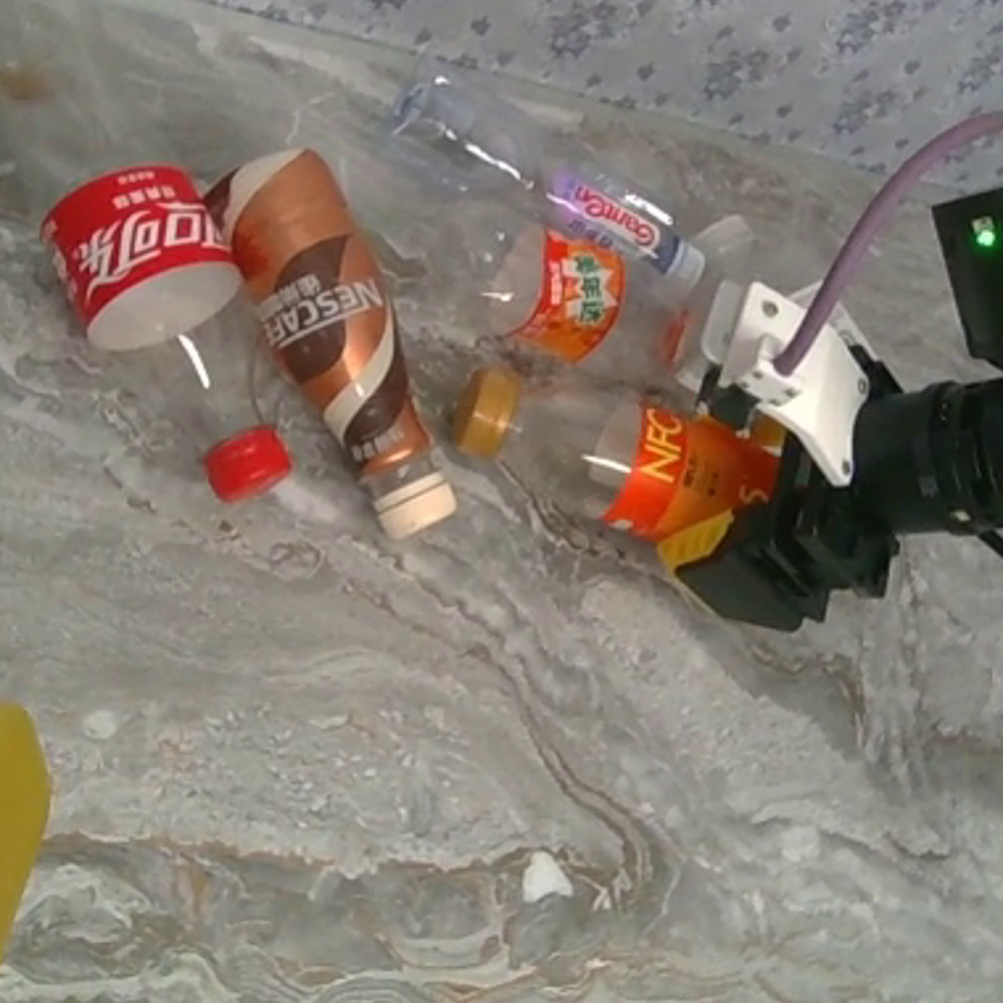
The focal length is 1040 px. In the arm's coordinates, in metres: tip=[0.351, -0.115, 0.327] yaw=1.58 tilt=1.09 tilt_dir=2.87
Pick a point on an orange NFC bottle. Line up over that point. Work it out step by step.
Orange NFC bottle: at (666, 465)
Where the gripper would land: (87, 957)
Error right in the picture ≈ 0.190 m
Error up in the picture ≈ 0.191 m
Picture right, in the arm's axes = (cos(yaw), sin(yaw)) = (cos(1.58), sin(1.58)) = (-0.009, 1.000)
Picture up, in the arm's axes = (-sin(yaw), cos(yaw)) = (-1.000, -0.009)
Move = error right × picture right + error up × picture up = 0.190 × (-0.009, 1.000) + 0.191 × (-1.000, -0.009) = (-0.193, 0.188) m
Target = tip + move = (0.351, -0.115) + (-0.193, 0.188) = (0.158, 0.073) m
Distance to move = √((-0.193)² + 0.188²) = 0.269 m
Lined up before moving (within 0.02 m)? 0.269 ≥ 0.02, so no
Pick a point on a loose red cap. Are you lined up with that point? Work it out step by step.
Loose red cap: at (244, 463)
Where the gripper would land: (87, 957)
Error right in the picture ≈ 0.014 m
Error up in the picture ≈ 0.158 m
Picture right, in the arm's axes = (cos(yaw), sin(yaw)) = (cos(1.58), sin(1.58)) = (-0.009, 1.000)
Picture up, in the arm's axes = (-sin(yaw), cos(yaw)) = (-1.000, -0.009)
Move = error right × picture right + error up × picture up = 0.014 × (-0.009, 1.000) + 0.158 × (-1.000, -0.009) = (-0.158, 0.013) m
Target = tip + move = (0.351, -0.115) + (-0.158, 0.013) = (0.193, -0.102) m
Distance to move = √((-0.158)² + 0.013²) = 0.159 m
Lined up (within 0.02 m)? 0.159 ≥ 0.02, so no
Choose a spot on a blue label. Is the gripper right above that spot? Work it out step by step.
Blue label: at (600, 215)
Where the gripper would land: (87, 957)
Error right in the picture ≈ 0.163 m
Error up in the picture ≈ 0.327 m
Picture right, in the arm's axes = (cos(yaw), sin(yaw)) = (cos(1.58), sin(1.58)) = (-0.009, 1.000)
Picture up, in the arm's axes = (-sin(yaw), cos(yaw)) = (-1.000, -0.009)
Move = error right × picture right + error up × picture up = 0.163 × (-0.009, 1.000) + 0.327 × (-1.000, -0.009) = (-0.328, 0.160) m
Target = tip + move = (0.351, -0.115) + (-0.328, 0.160) = (0.023, 0.045) m
Distance to move = √((-0.328)² + 0.160²) = 0.365 m
Lined up (within 0.02 m)? 0.365 ≥ 0.02, so no
